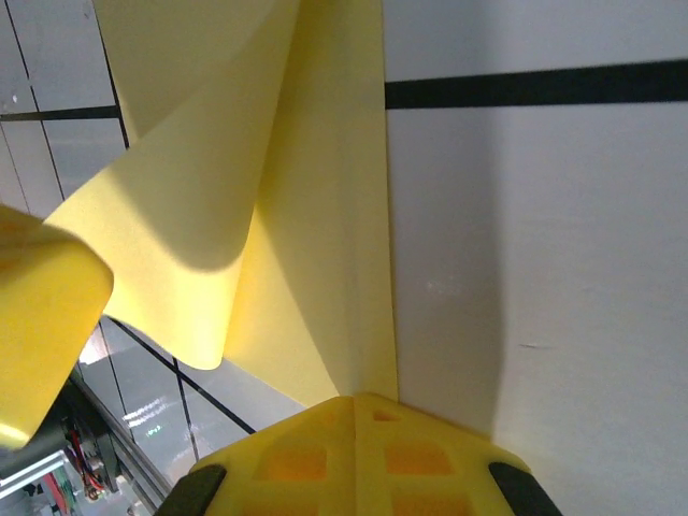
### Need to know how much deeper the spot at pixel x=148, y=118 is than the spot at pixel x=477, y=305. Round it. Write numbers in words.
two inches

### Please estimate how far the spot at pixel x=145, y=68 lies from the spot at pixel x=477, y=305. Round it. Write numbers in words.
four inches

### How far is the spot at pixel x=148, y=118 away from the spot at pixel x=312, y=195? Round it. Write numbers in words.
three inches

